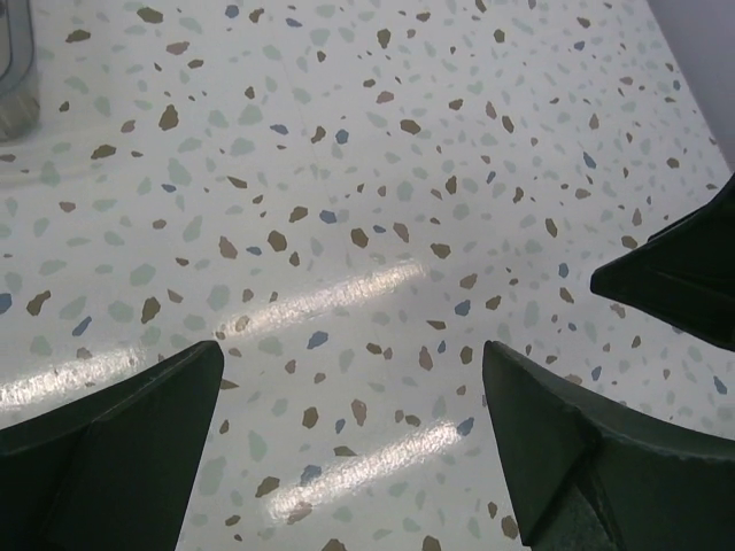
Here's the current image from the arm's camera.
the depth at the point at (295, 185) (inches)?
15.4
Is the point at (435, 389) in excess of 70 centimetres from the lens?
no
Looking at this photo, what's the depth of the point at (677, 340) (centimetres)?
46.5
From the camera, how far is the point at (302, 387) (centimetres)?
35.1
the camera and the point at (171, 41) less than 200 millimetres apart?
no
